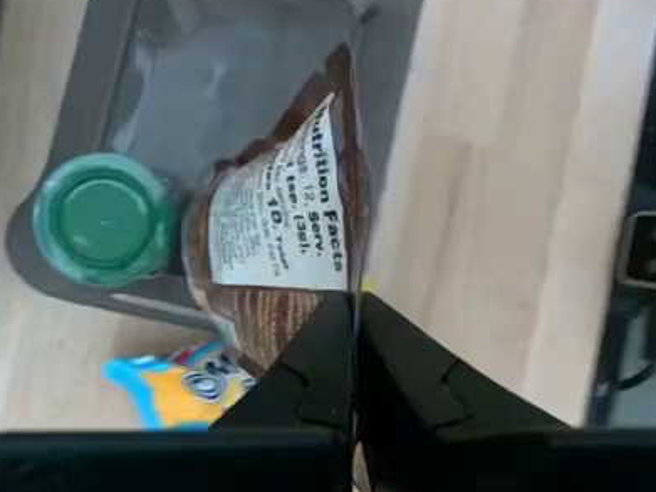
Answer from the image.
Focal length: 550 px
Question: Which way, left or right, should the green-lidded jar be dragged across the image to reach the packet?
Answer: right

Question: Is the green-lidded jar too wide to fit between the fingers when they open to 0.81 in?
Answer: yes

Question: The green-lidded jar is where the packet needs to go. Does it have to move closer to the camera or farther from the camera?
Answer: farther

